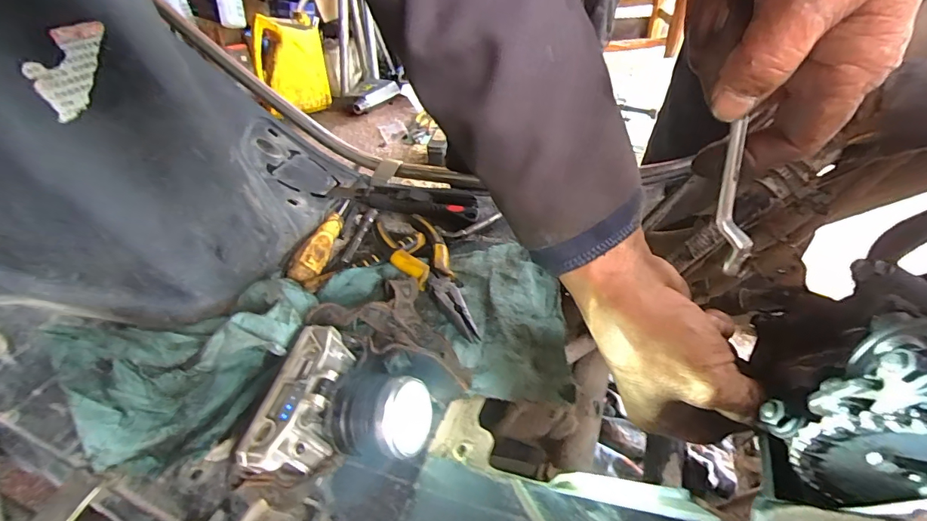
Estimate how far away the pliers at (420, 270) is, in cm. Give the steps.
Edge pixels: (374, 227), (480, 336)
Real size across the line of sight: about 12.7 cm
Size in pixels = sqrt((480 - 374)^2 + (336 - 227)^2) = 152 px
Focal length: about 420 px
Depth = focal length * real size / size in pixels = 420 * 12.7 / 152 = 35.1 cm
